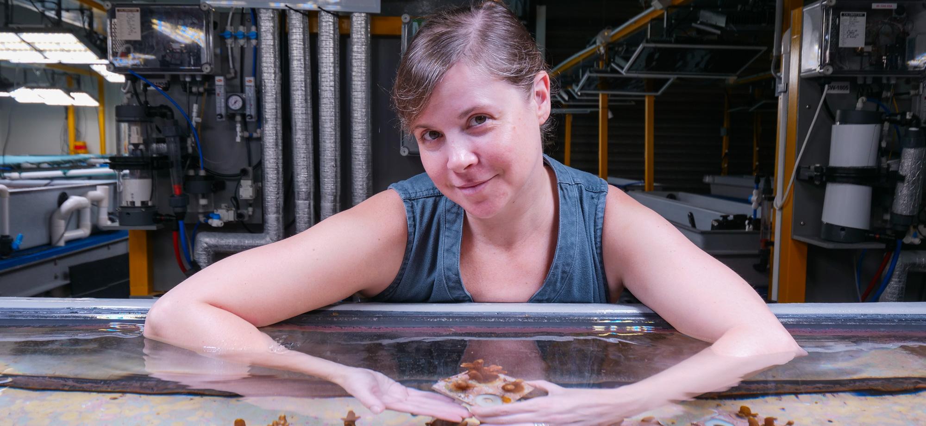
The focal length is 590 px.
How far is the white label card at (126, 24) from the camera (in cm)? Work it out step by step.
Edges: (128, 7), (128, 40)
Physical size ≈ 16.9 cm
Size in the image = 40 - 7 = 33 px
Distance from the camera = focal length · physical size / size in the image = 590 · 16.9 / 33 = 302.2 cm
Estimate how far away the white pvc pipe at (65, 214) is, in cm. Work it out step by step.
Edges: (71, 195), (71, 240)
Physical size ≈ 30.2 cm
Size in the image = 240 - 195 = 45 px
Distance from the camera = focal length · physical size / size in the image = 590 · 30.2 / 45 = 396.0 cm
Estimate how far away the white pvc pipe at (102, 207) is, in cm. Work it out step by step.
Edges: (98, 185), (102, 228)
Physical size ≈ 34.3 cm
Size in the image = √((102 - 98)² + (228 - 185)²) = 43 px
Distance from the camera = focal length · physical size / size in the image = 590 · 34.3 / 43 = 470.6 cm
